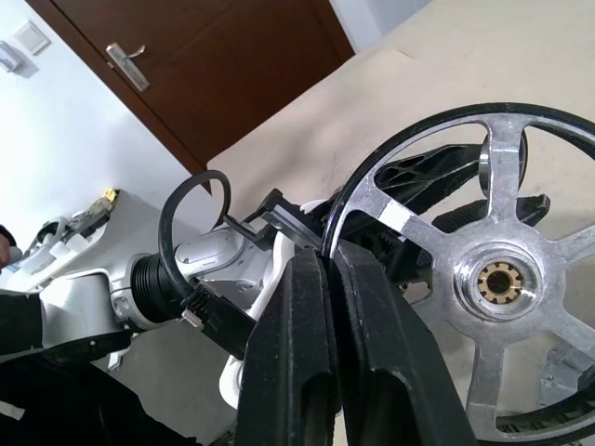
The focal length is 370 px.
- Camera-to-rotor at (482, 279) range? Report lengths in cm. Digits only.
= 9.6
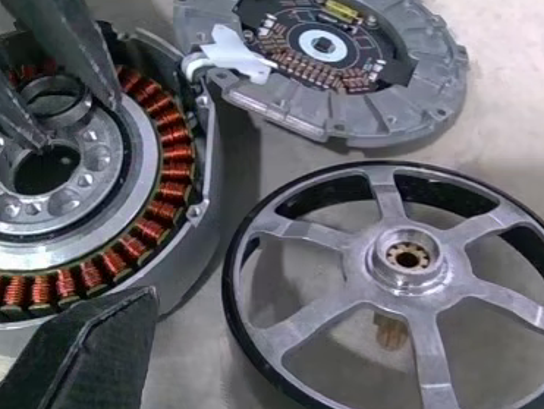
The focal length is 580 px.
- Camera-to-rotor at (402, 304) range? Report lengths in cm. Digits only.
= 12.0
